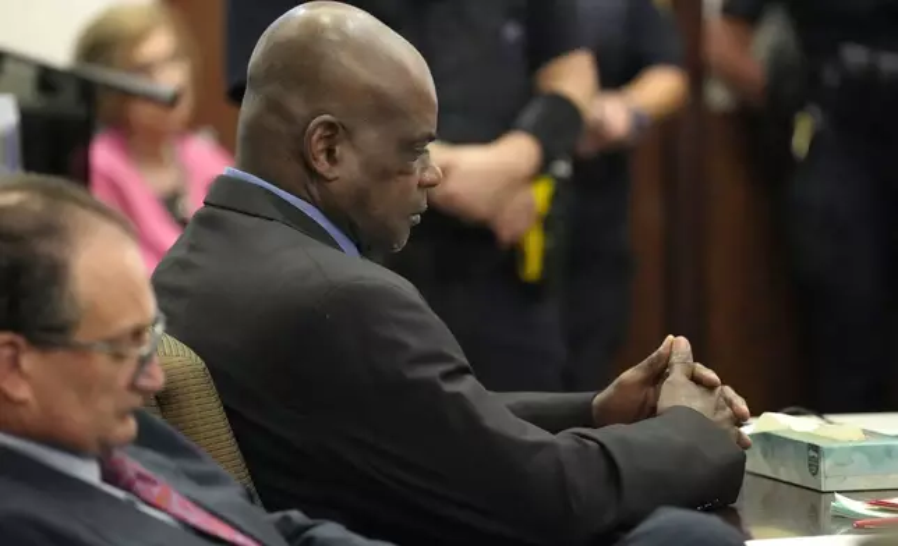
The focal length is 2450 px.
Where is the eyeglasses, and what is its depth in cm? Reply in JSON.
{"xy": [115, 346], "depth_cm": 252.6}
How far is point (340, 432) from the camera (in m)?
2.830
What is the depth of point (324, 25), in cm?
304.6
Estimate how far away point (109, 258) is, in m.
2.529
